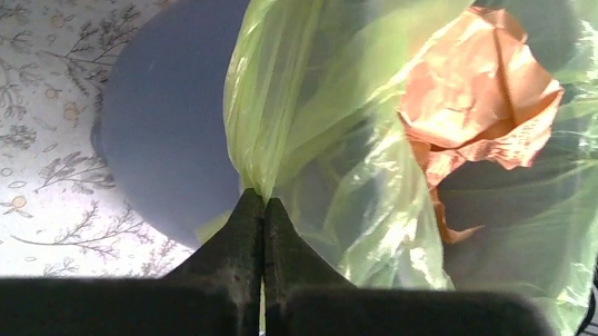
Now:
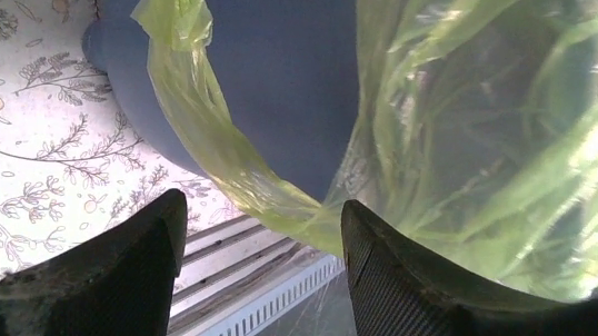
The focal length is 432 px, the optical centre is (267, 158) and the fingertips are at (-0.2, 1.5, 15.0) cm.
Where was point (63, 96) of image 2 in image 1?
[76, 188]
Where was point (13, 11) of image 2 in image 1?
[32, 125]
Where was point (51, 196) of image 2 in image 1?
[68, 274]
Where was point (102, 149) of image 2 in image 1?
[113, 229]
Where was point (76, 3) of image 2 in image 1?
[84, 110]
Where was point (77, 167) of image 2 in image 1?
[90, 247]
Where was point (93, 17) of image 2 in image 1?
[98, 119]
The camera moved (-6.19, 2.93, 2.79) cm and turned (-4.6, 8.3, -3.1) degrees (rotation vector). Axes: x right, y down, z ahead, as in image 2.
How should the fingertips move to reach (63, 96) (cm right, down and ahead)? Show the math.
In image 1: (76, 188)
Lens distortion: small
Without the rotation = (76, 188) rotated by (4.6, -8.3, 3.1) degrees = (-5, 141)
Parallax in x = -5 - 63 = -68 px
Pixels from centre = -5 - 267 = -272 px
Depth = (focal length * move right - pixels from centre * move ahead) / parallax = (432 * (-6.19) - (-272) * 2.79) / (-68) = (-2674.08 - (-758.88)) / (-68) = -1915.2 / (-68) = 28.2 cm
Right of the camera = (x - centre x) * depth / focal length = (63 - 267) * 28.2 / 432 = -13.3 cm
Down from the camera = (y - centre y) * depth / focal length = (96 - 158) * 28.2 / 432 = -4.0 cm
Offset = (right, down, depth) - fingertips = (-13.3, -4.0, 28.2) - (-0.2, 1.5, 15.0) = (-13.1, -5.5, 13.2) cm
Would the fingertips close on that exact spot? no
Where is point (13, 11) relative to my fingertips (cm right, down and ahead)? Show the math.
In image 1: (32, 125)
Lens distortion: small
Without the rotation = (32, 125) rotated by (4.6, -8.3, 3.1) degrees = (-57, 69)
Parallax in x = -57 - 13 = -70 px
Pixels from centre = -57 - 267 = -324 px
Depth = (focal length * move right - pixels from centre * move ahead) / parallax = (432 * (-6.19) - (-324) * 2.79) / (-70) = (-2674.08 - (-903.96)) / (-70) = -1770.12 / (-70) = 25.3 cm
Right of the camera ~ -15.1 cm
Down from the camera ~ -8.7 cm
Offset = (right, down, depth) - fingertips = (-15.1, -8.7, 25.3) - (-0.2, 1.5, 15.0) = (-14.9, -10.2, 10.3) cm
Would the fingertips close on that exact spot? no
